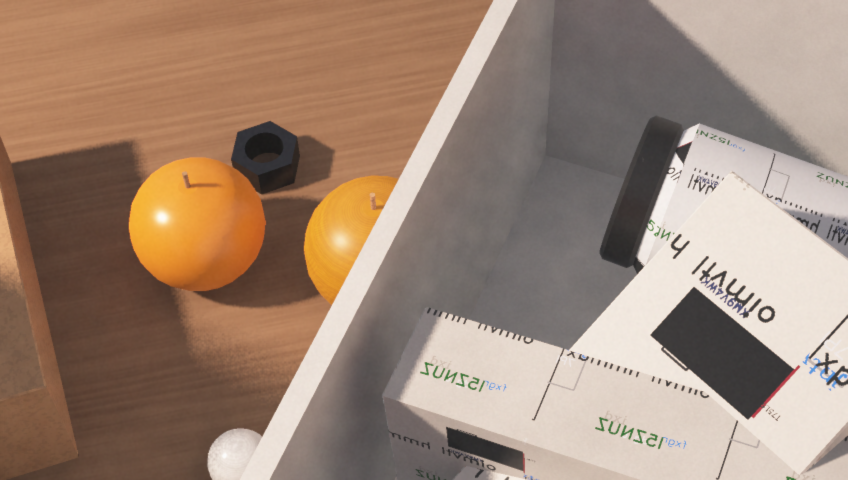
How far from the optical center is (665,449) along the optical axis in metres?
0.525

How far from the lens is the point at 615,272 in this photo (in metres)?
0.752

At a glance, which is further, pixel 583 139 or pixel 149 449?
pixel 583 139

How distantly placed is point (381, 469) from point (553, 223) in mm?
179

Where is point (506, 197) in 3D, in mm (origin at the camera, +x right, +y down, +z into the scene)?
(40, -21, 735)

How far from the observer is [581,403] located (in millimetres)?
538

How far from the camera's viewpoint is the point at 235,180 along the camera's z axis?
28.66 inches

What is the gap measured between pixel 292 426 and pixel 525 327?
0.238 metres

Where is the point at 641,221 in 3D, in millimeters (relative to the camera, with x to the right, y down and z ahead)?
(88, -7, 604)

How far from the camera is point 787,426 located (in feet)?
1.713

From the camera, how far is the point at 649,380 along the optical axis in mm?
542

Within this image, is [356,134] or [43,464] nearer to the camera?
[43,464]

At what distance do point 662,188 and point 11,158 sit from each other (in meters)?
0.381

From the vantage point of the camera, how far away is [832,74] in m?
0.670

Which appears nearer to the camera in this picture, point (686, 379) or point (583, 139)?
point (686, 379)

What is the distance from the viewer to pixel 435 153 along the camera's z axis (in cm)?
58.6

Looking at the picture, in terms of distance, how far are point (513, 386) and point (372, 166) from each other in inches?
10.95
